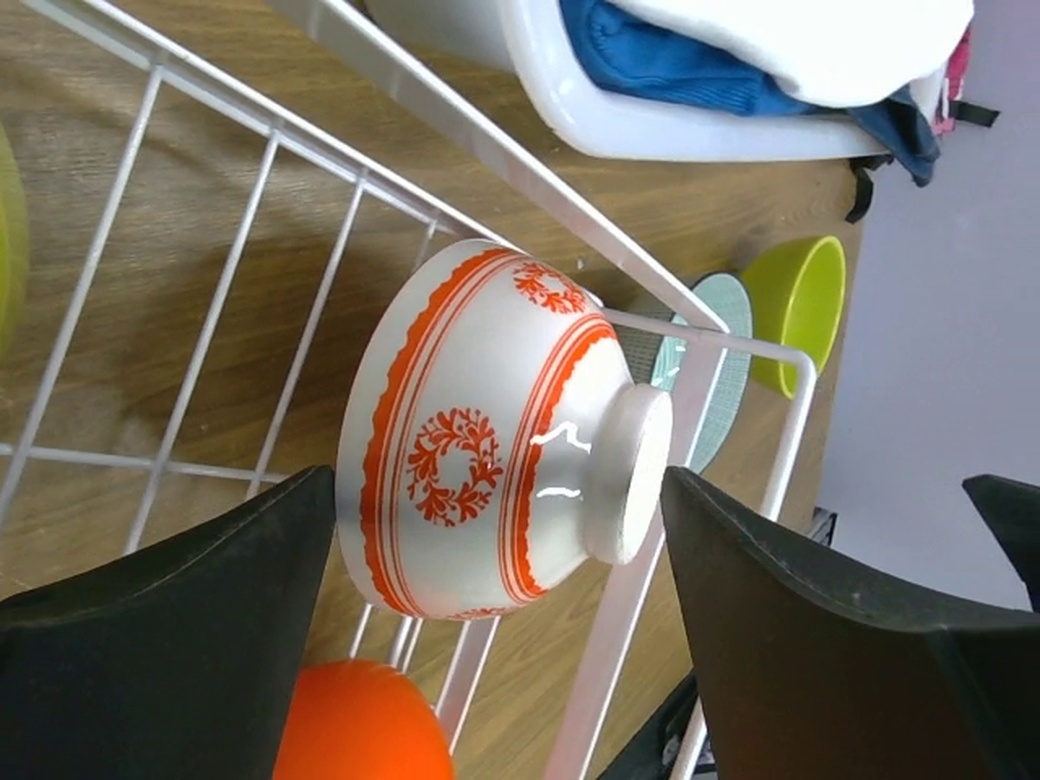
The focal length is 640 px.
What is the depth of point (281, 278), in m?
0.206
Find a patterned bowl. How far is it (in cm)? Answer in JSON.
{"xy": [504, 447], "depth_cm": 13.5}
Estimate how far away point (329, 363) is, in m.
0.226
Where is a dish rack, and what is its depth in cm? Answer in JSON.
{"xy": [582, 715], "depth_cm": 21.4}
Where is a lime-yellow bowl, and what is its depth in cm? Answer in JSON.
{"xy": [797, 283], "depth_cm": 38.9}
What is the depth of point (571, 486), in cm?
14.0
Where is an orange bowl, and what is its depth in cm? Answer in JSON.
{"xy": [363, 723], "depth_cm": 18.7}
